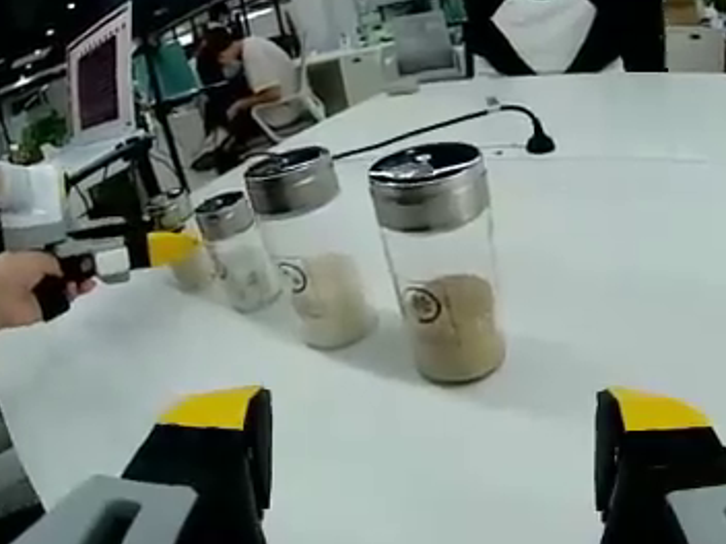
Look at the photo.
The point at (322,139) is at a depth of 79.1 centimeters.
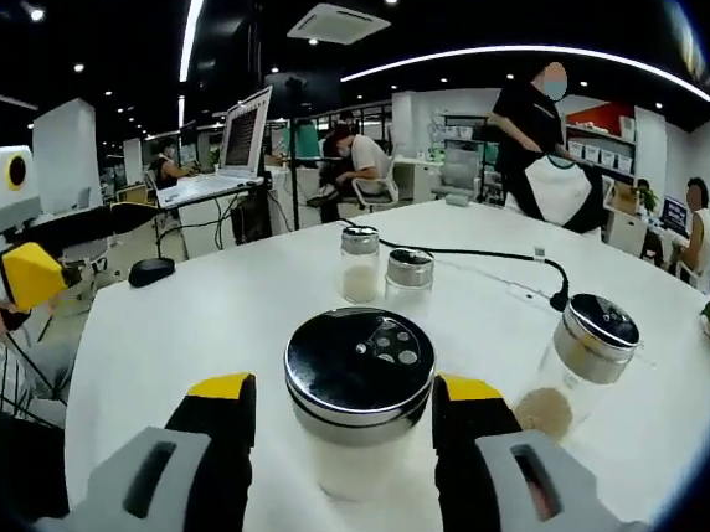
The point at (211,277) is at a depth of 38.0 centimeters.
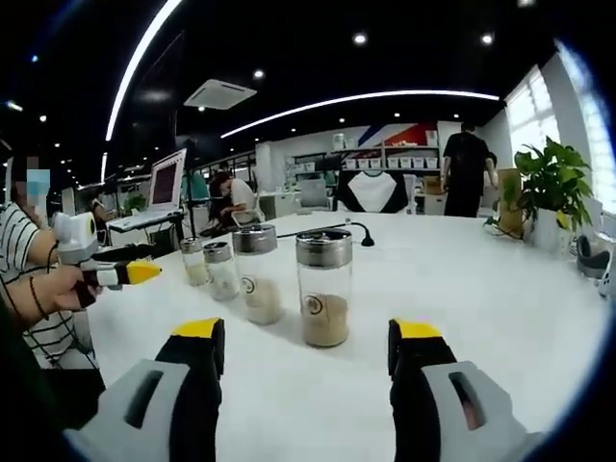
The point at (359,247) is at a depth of 51.0 centimeters.
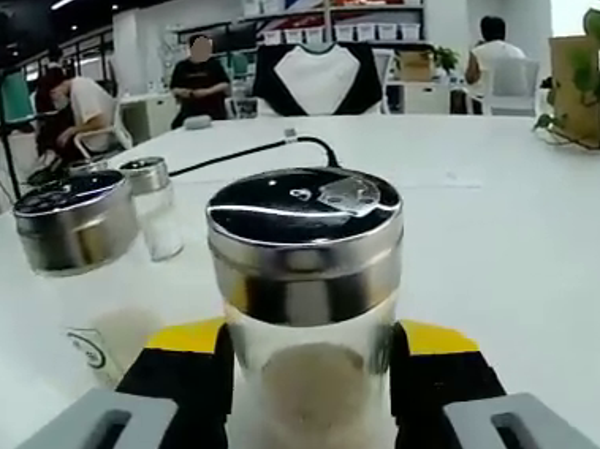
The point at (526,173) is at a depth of 41.3 centimeters.
